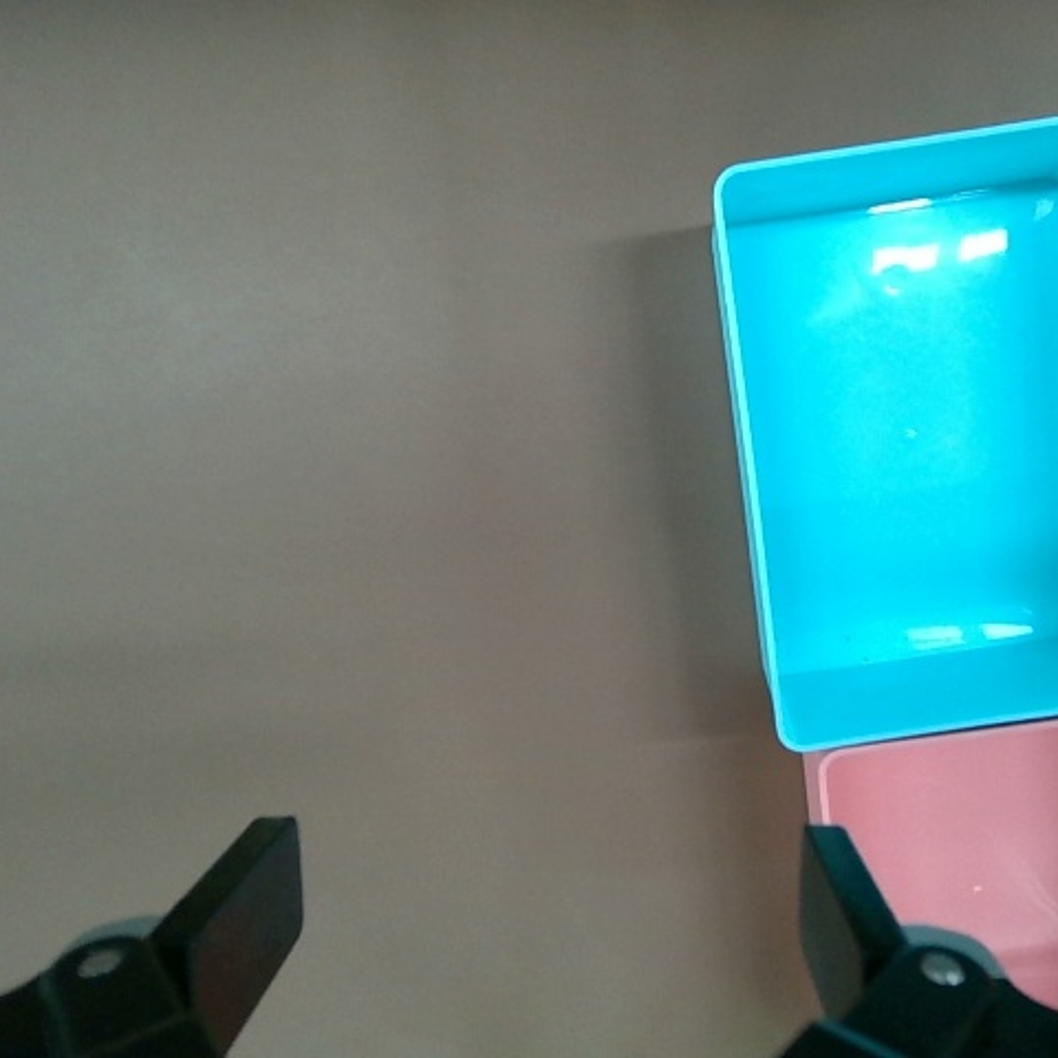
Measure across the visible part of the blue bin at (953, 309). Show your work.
Real span ≈ 32.0 cm
Edges: (941, 136), (1011, 718)
Apparent span = sqrt((1011 - 941)^2 + (718 - 136)^2) = 586 px
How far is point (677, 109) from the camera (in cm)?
52.4
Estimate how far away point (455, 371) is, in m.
0.551
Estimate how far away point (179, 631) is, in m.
0.580
